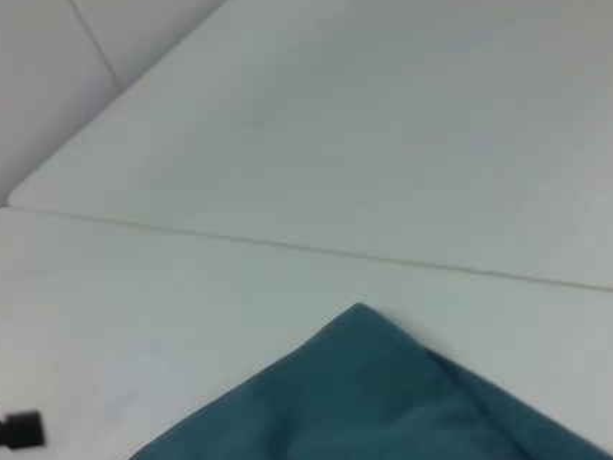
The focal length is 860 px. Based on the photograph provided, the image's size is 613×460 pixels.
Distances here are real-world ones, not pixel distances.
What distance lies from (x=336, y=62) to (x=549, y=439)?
1.709ft

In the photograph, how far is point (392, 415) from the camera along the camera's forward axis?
0.463 meters

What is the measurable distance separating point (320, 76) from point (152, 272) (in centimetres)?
27.6

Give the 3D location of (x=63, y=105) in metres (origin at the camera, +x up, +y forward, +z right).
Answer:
(0.140, 0.978, -0.272)

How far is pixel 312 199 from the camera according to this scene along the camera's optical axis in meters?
0.674

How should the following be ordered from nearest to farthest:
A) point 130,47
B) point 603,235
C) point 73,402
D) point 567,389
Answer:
point 567,389
point 603,235
point 73,402
point 130,47

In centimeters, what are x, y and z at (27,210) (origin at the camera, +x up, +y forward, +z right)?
(1.9, 87.2, -28.0)

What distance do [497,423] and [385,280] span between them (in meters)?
0.150

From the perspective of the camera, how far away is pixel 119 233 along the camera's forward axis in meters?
0.756

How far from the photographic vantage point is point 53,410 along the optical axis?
59.1 centimetres

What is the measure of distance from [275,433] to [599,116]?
31.6 centimetres

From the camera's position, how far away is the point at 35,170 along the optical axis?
96.0 centimetres

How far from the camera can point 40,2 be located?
939 millimetres

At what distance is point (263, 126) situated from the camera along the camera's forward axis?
808mm

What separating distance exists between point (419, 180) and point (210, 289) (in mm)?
172

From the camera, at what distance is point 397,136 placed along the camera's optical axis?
69.6 centimetres

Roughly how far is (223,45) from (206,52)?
2.2 centimetres

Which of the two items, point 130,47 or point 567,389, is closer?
point 567,389

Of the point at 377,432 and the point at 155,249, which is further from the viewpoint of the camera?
the point at 155,249

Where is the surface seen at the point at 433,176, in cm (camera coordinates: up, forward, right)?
(3.9, 63.3, 9.2)

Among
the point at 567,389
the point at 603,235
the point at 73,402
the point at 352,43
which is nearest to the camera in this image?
the point at 567,389

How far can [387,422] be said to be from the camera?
0.460 meters

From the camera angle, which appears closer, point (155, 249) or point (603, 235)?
point (603, 235)
